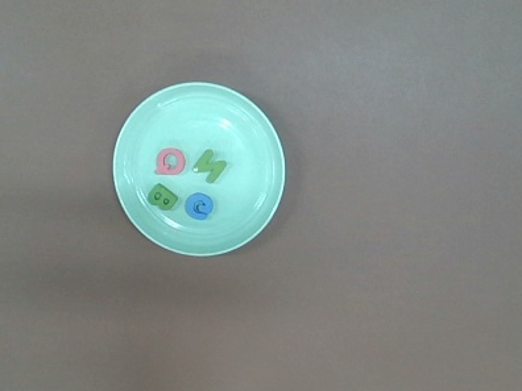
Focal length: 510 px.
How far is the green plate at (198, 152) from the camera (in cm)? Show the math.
True size ≈ 19.7 cm
Edge pixels: (199, 83), (199, 256)
Apparent size = 256 - 83 = 173 px
Distance = focal length * true size / apparent size = 510 * 19.7 / 173 = 58.1 cm
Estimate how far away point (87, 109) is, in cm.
59.6
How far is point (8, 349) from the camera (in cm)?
67.9
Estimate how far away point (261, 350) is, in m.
0.663
